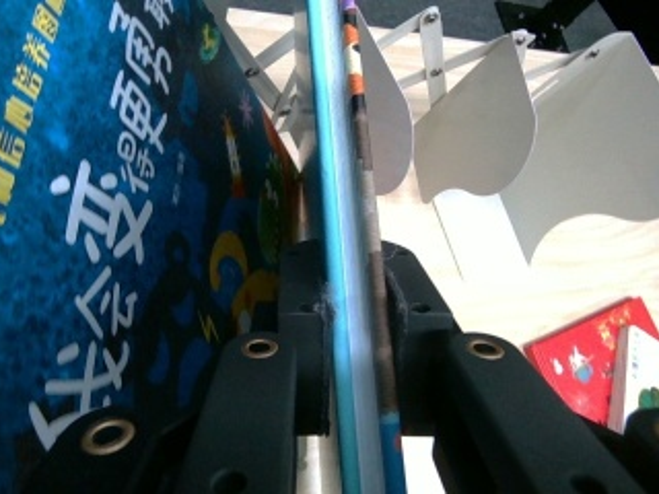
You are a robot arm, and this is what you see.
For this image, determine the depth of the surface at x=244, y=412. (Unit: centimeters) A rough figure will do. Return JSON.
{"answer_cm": 6}
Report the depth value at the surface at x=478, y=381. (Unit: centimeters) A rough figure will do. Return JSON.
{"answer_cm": 6}
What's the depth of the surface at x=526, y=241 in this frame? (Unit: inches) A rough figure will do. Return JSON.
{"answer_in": 18}
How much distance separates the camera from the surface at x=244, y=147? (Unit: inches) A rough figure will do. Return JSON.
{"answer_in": 9}
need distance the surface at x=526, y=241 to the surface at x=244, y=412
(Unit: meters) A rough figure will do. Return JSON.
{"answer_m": 0.45}
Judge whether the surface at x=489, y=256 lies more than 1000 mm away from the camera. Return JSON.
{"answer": false}
